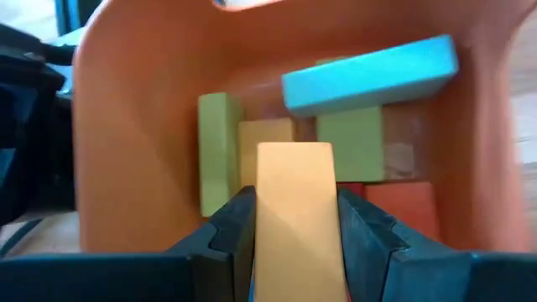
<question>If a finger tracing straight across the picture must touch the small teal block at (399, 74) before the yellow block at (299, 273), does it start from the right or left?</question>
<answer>right</answer>
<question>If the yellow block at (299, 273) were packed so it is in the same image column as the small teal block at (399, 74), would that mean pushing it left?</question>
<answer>no</answer>
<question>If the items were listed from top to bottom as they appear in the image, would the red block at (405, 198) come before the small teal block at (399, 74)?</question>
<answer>no</answer>
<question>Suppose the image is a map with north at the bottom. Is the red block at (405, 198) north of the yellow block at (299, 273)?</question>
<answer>no</answer>
